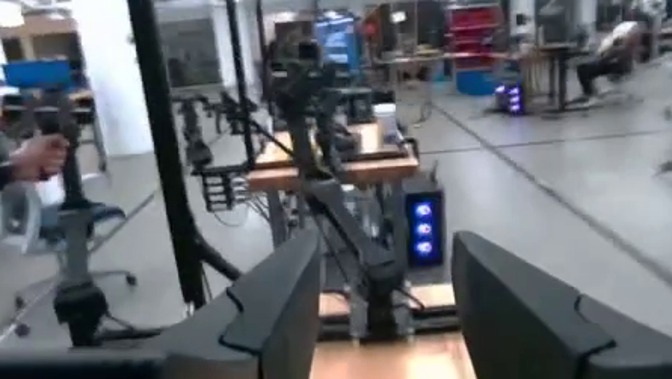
Tell me the distance from the camera to pixel (287, 76). Spell it out. Three feet
Tell me the distance from the camera to pixel (49, 209). Spell it out. Eight feet
Tell me the distance from the camera to pixel (636, 204). Spell it out. Eleven feet
